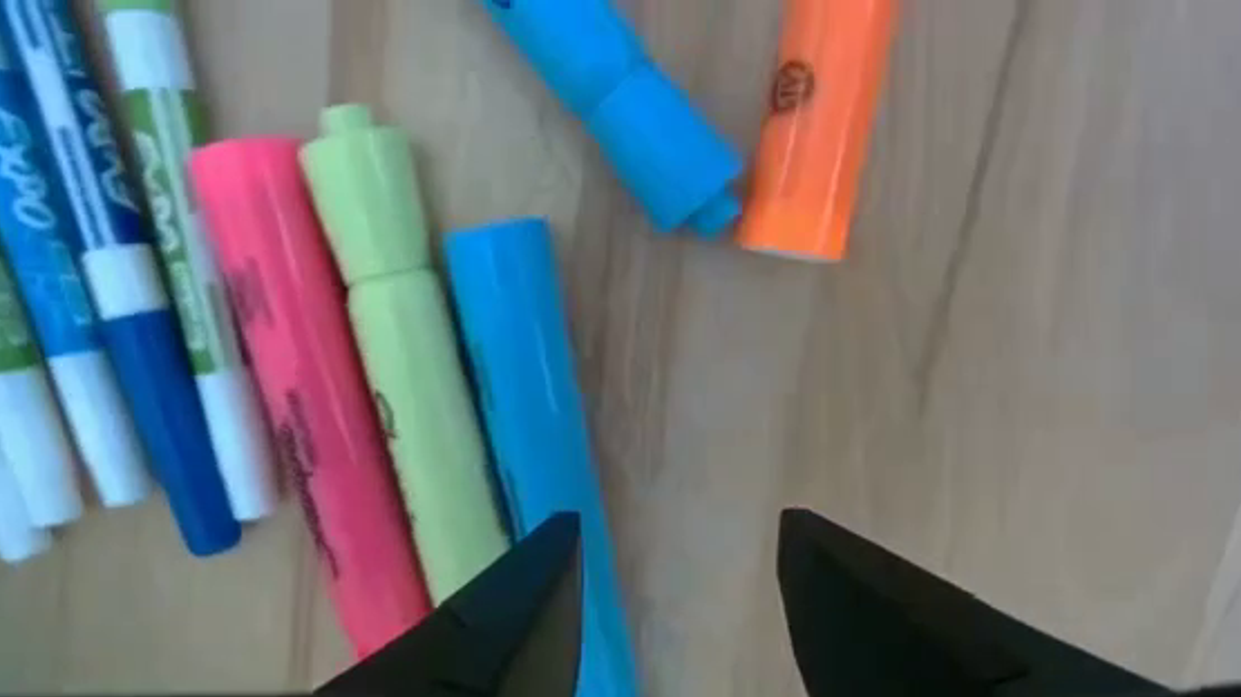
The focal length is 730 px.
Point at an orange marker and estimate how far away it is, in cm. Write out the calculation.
Position in the image: (821, 121)
Endpoints: (765, 113), (870, 135)
Size in the image = √((870 - 765)² + (135 - 113)²) = 107 px
Actual size ≈ 1.8 cm
Distance = focal length · actual size / size in the image = 730 · 1.8 / 107 = 12.3 cm
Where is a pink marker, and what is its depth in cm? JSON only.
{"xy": [298, 380], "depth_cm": 12.8}
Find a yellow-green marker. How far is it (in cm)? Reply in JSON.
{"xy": [403, 360], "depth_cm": 12.7}
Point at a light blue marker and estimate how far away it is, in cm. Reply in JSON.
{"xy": [544, 450], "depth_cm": 12.9}
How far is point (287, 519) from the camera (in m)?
0.150
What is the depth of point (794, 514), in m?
0.104
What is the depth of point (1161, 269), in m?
0.138
